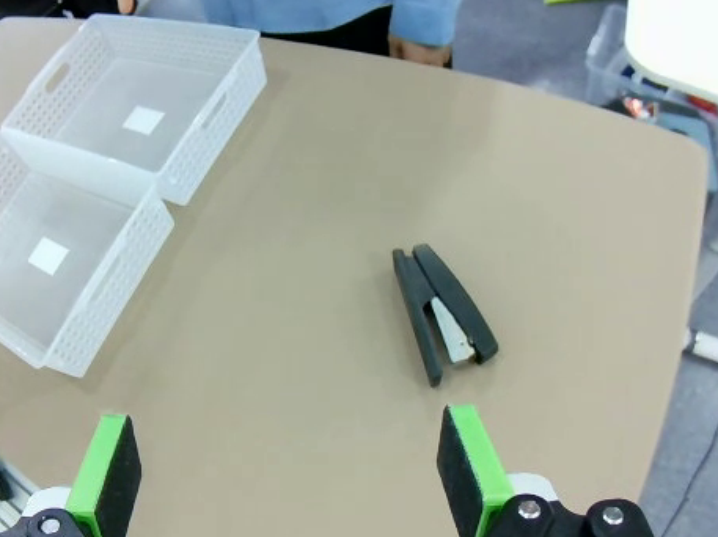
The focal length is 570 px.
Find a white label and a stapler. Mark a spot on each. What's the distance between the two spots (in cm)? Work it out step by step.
White label: at (47, 258), depth: about 63.4 cm
Stapler: at (434, 294), depth: about 46.6 cm
Difference across the image: about 40.2 cm
Depth difference = 63.4 - 46.6 = 16.8 cm
Distance = sqrt(difference across the image^2 + depth difference^2) = sqrt(40.2^2 + 16.8^2) = 43.6 cm
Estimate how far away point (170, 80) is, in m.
0.71
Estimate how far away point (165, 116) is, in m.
0.69
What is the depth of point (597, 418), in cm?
40.2
